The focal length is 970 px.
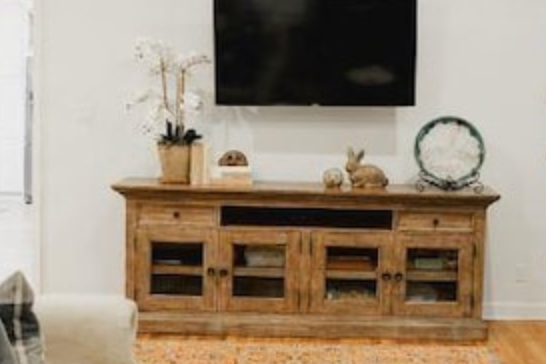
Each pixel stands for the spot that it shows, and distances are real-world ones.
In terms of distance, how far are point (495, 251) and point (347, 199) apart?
115 centimetres

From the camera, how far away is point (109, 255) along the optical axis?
6140 millimetres

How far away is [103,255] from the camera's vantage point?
6144 millimetres

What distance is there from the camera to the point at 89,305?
3.35m

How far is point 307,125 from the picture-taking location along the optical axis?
19.6 ft

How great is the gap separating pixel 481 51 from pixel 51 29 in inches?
103

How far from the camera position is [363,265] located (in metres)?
5.53

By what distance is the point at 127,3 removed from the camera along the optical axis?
598 cm

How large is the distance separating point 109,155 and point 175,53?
0.75 meters

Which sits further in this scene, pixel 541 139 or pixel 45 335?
pixel 541 139

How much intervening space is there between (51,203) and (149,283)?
0.95 meters

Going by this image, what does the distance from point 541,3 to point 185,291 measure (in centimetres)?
276

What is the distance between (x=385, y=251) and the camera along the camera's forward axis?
18.0 ft

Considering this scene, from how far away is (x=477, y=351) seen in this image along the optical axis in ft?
17.2

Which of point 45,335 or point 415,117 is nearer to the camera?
point 45,335

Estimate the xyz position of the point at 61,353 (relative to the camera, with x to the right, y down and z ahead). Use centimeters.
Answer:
(-70, 57, 335)

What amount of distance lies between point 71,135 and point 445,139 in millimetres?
2279

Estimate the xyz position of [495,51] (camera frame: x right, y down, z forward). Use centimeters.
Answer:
(137, -81, 589)

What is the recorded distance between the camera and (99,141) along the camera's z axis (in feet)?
19.9

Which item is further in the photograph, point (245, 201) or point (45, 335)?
point (245, 201)

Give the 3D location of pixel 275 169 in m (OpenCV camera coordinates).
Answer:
(0.02, -0.08, 5.99)
